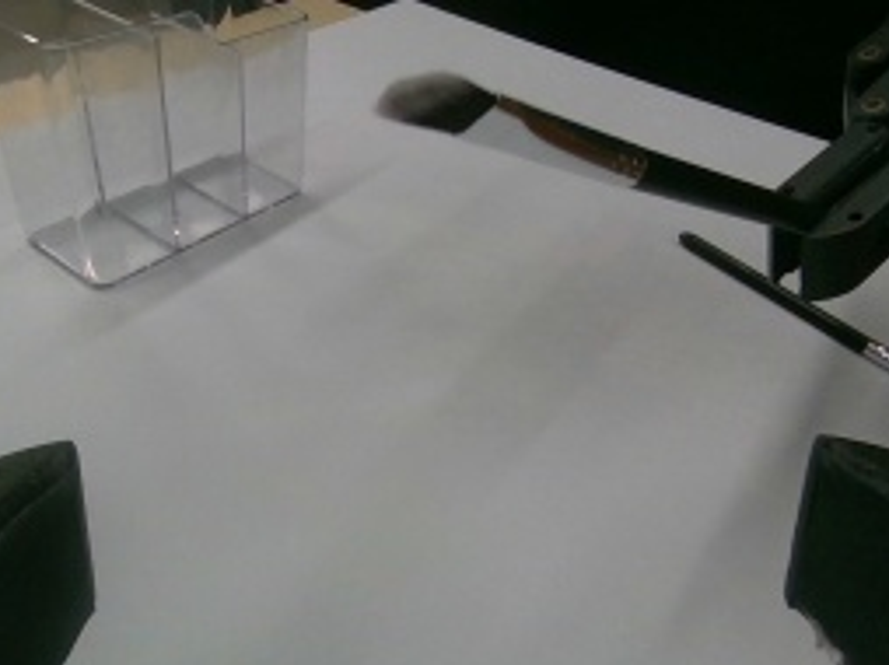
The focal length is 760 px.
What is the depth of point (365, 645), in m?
0.22
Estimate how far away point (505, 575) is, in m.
0.24
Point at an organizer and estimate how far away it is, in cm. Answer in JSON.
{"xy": [145, 92], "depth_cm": 28.5}
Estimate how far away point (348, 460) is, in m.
0.27
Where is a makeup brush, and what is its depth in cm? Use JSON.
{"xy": [432, 99], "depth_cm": 10.6}
